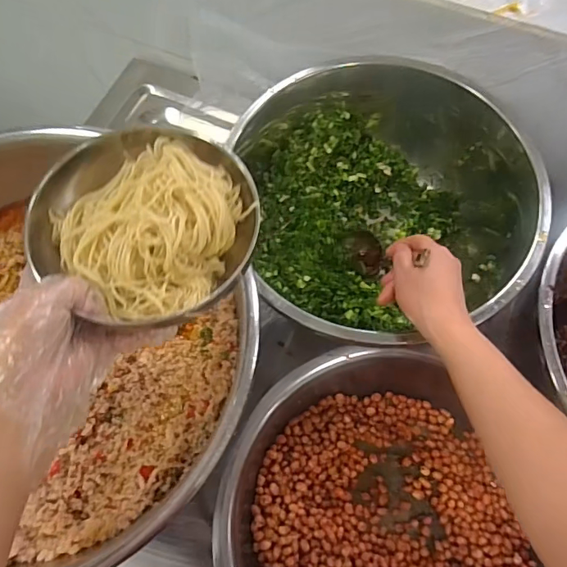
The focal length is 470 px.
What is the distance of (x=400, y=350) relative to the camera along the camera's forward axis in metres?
0.494

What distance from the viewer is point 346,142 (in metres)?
0.639

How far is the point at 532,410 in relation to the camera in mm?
328

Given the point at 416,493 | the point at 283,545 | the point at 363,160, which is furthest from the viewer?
the point at 363,160

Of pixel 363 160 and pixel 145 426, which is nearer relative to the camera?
pixel 145 426

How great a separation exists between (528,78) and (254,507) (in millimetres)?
556

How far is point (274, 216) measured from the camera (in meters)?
0.614

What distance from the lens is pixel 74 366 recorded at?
12.12 inches

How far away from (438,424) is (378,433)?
0.236 ft

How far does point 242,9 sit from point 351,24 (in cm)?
16.0

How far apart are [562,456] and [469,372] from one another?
0.270 ft

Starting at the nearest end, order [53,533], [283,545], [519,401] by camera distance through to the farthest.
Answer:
1. [519,401]
2. [53,533]
3. [283,545]

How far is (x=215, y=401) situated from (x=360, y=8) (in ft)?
1.539

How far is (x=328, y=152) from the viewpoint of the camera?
635 mm

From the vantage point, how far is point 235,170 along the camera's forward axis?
39.0 cm

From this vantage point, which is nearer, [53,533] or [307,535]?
[53,533]

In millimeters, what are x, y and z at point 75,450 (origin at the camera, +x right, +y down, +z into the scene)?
(-205, 164, 463)

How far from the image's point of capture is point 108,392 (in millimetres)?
483

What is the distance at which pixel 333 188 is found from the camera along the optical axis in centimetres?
65.2

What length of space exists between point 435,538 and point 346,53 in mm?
581

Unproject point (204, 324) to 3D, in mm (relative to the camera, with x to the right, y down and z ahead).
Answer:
(-89, 47, 529)

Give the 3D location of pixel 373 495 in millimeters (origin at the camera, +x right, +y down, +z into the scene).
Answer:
(103, 244, 540)

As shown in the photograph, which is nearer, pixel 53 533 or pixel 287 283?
pixel 53 533
